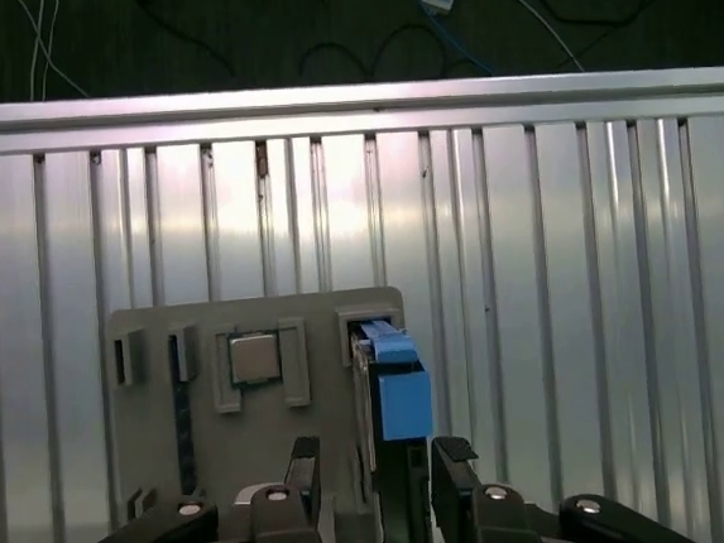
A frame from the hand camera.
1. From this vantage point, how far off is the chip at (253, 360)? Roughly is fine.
I'd say 13 in.
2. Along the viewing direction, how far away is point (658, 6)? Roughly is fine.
The depth is 51 in.
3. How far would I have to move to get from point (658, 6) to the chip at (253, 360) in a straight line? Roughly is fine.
My estimate is 57 in.
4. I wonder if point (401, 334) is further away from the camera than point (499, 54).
nope
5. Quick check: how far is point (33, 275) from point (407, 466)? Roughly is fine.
approx 12 in
